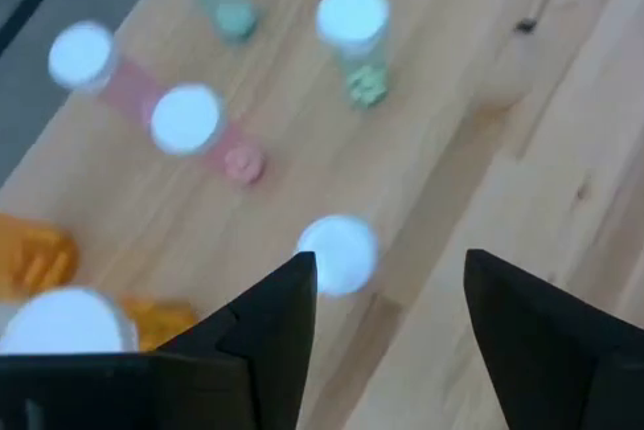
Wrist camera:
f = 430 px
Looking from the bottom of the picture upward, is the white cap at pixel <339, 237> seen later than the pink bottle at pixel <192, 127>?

no

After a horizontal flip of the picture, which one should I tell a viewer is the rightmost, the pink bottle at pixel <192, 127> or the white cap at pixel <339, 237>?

the pink bottle

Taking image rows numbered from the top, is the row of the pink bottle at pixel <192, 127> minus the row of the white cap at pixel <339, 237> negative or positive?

negative

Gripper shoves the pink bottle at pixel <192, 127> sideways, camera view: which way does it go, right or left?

left

